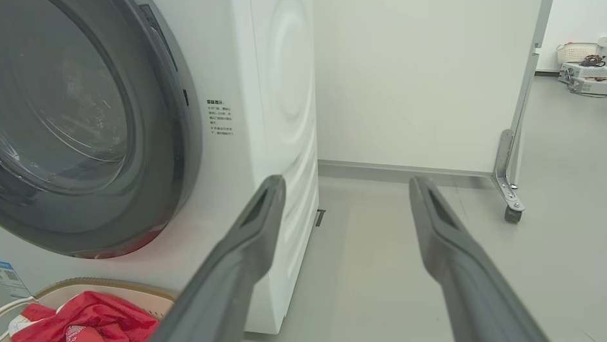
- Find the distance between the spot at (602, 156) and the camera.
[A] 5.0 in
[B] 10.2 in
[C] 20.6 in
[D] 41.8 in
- D
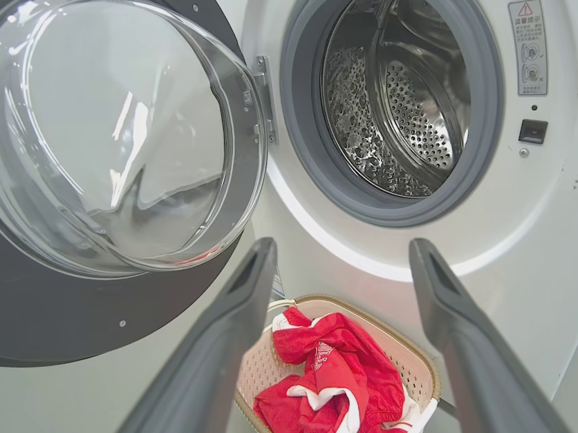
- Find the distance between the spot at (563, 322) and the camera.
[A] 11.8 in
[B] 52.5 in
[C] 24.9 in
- A
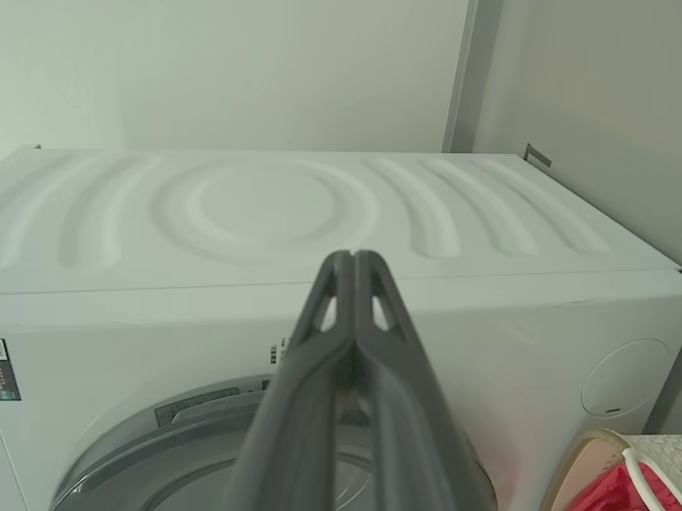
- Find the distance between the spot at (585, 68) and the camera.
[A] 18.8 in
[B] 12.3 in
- A
